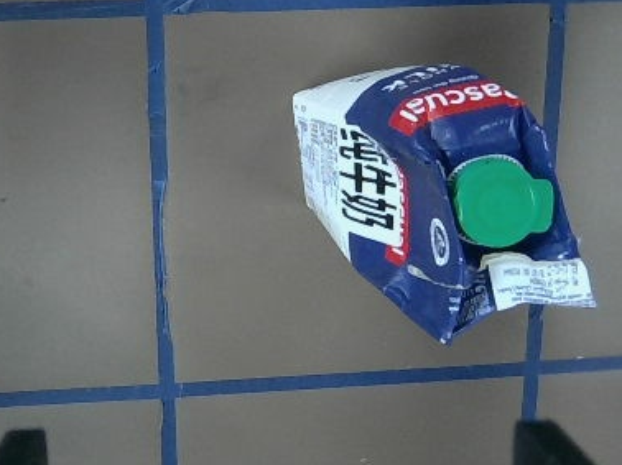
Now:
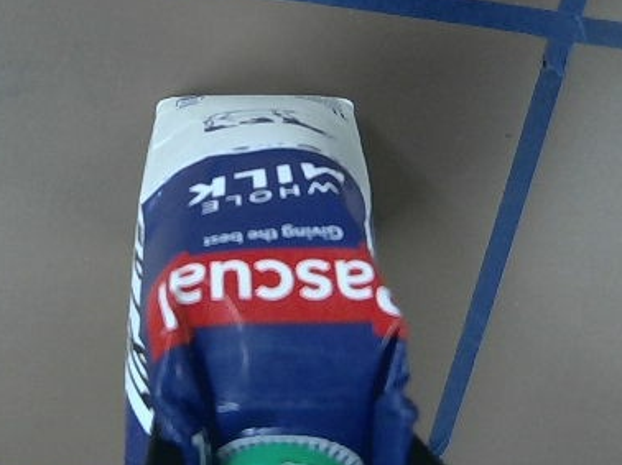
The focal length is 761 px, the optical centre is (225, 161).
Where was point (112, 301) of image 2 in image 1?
[289, 236]
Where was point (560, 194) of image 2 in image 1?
[581, 106]
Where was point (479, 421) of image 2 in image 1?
hidden
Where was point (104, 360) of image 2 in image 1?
[291, 279]
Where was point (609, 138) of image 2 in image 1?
[605, 62]
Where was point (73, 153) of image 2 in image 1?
[256, 133]
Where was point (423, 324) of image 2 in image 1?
hidden
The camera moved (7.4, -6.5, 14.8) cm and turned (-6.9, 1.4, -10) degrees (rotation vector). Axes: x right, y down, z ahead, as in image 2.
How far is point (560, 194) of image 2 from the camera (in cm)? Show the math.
Same point in image 1: (581, 106)
Lens distortion: small
Without the rotation = (581, 106) rotated by (6.9, -1.4, 10) degrees = (575, 76)
Shift in y = 76 - 194 = -118 px
Pixels from centre = 76 - 161 = -85 px
Depth = (focal length * move down - pixels from centre * move ahead) / shift = (761 * (-6.5) - (-85) * 14.8) / (-118) = (-4946.5 - (-1258)) / (-118) = -3688.5 / (-118) = 31.3 cm
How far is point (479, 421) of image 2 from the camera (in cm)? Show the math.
Same point in image 1: hidden, so can't triangulate
Depth by eye: about 35.0 cm
